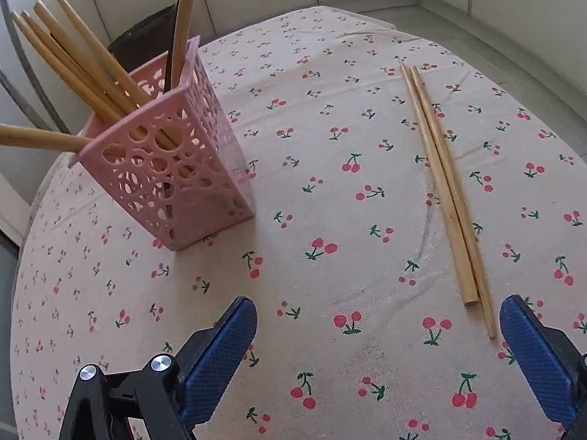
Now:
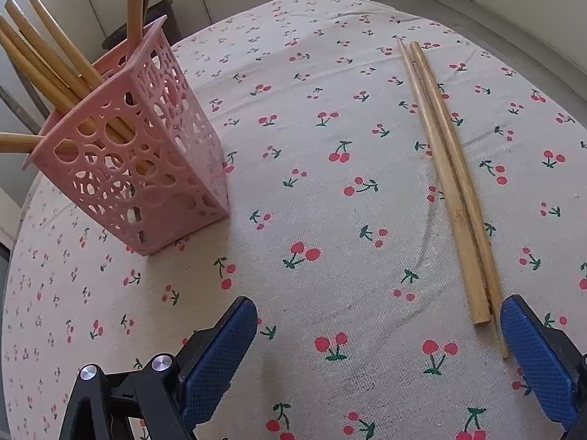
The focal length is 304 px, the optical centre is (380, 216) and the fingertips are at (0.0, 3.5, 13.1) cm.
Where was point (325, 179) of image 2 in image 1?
[339, 186]
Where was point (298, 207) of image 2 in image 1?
[316, 209]
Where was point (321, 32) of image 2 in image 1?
[329, 51]
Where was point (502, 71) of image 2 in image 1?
[492, 91]
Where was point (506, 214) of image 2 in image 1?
[492, 215]
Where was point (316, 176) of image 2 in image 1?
[331, 184]
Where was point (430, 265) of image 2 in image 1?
[428, 257]
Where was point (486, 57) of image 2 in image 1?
[478, 78]
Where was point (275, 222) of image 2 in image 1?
[296, 222]
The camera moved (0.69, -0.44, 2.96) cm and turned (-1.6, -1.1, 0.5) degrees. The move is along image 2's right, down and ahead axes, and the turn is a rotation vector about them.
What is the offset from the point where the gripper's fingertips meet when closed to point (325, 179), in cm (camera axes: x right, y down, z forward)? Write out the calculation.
In image 1: (339, 186)
Lens distortion: small
Without the rotation = (339, 186) rotated by (1.6, 1.1, -0.5) degrees = (345, 178)
Disparity in x = 345 - 325 = 20 px
Pixels from centre = 345 - 380 = -35 px
Depth = (focal length * move right - pixels from centre * move ahead) / disparity = (304 * 0.69 - (-35) * 2.96) / 20 = (209.76 - (-103.6)) / 20 = 313.36 / 20 = 15.7 cm
Right of the camera = (x - centre x) * depth / focal length = (325 - 380) * 15.7 / 304 = -2.8 cm
Down from the camera = (y - centre y) * depth / focal length = (179 - 216) * 15.7 / 304 = -1.9 cm
Offset = (right, down, depth) - fingertips = (-2.8, -1.9, 15.7) - (0.0, 3.5, 13.1) = (-2.8, -5.4, 2.6) cm
Is that point where the fingertips would close? no
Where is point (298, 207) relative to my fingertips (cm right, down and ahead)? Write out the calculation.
In image 1: (316, 209)
Lens distortion: small
Without the rotation = (316, 209) rotated by (1.6, 1.1, -0.5) degrees = (322, 201)
Disparity in x = 322 - 298 = 24 px
Pixels from centre = 322 - 380 = -58 px
Depth = (focal length * move right - pixels from centre * move ahead) / disparity = (304 * 0.69 - (-58) * 2.96) / 24 = (209.76 - (-171.68)) / 24 = 381.44 / 24 = 15.9 cm
Right of the camera = (x - centre x) * depth / focal length = (298 - 380) * 15.9 / 304 = -4.3 cm
Down from the camera = (y - centre y) * depth / focal length = (207 - 216) * 15.9 / 304 = -0.5 cm
Offset = (right, down, depth) - fingertips = (-4.3, -0.5, 15.9) - (0.0, 3.5, 13.1) = (-4.3, -4.0, 2.8) cm
Is that point where the fingertips would close? no
